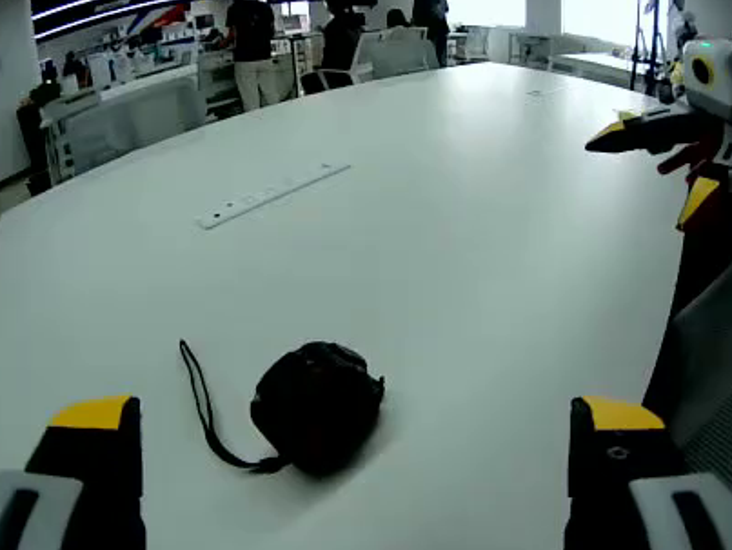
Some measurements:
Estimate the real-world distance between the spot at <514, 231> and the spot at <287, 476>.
402 millimetres
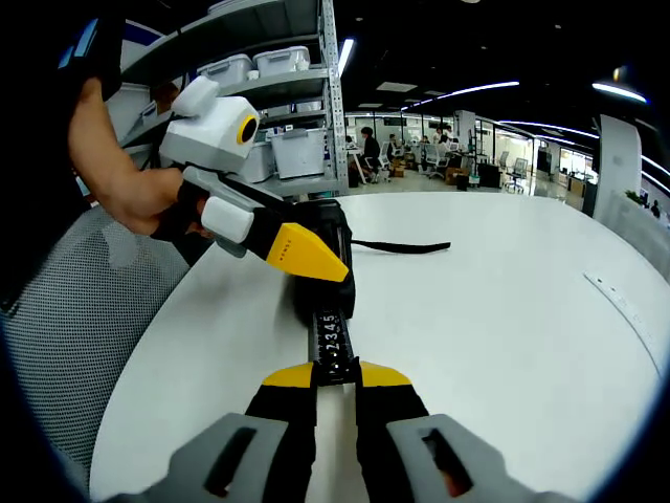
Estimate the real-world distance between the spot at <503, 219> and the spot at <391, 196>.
268 millimetres
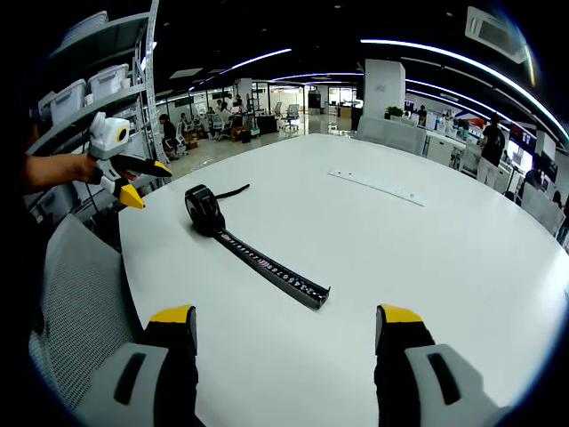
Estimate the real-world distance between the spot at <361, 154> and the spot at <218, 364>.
823 millimetres
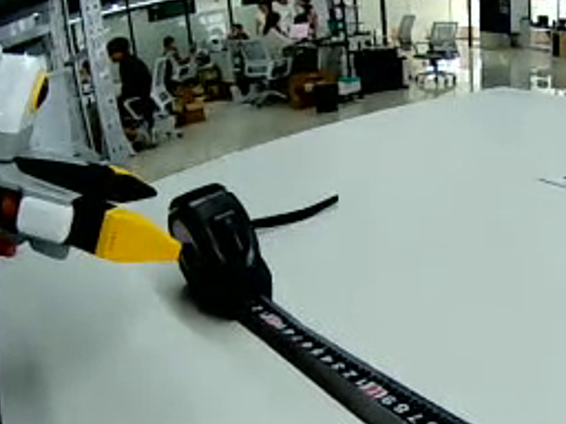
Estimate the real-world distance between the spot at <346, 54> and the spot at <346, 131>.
4674 millimetres
